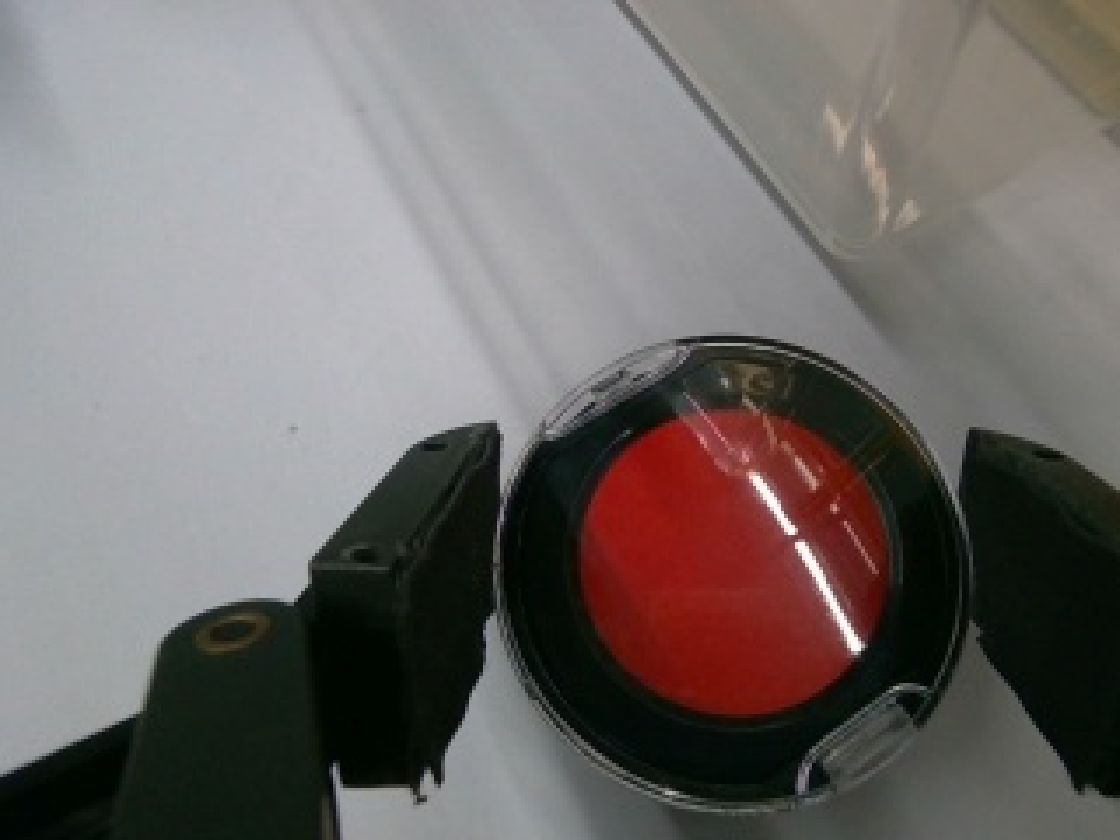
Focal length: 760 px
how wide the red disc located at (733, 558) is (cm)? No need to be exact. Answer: around 3 centimeters
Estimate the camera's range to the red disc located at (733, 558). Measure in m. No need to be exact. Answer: around 0.08 meters
